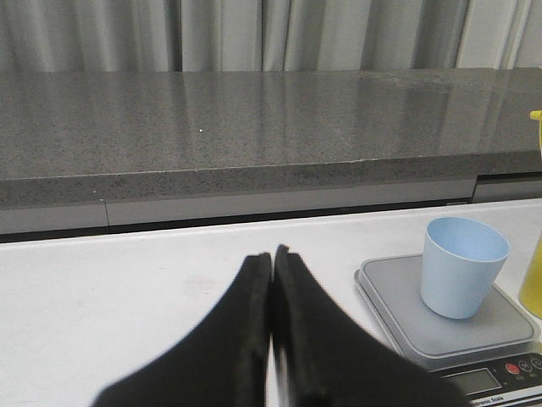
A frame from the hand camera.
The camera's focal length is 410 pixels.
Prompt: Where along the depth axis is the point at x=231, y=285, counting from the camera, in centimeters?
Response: 9.7 cm.

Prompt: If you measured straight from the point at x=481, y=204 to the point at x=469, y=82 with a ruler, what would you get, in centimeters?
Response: 52.3 cm.

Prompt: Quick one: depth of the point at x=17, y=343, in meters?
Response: 0.421 m.

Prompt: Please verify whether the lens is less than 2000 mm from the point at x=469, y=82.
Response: Yes.

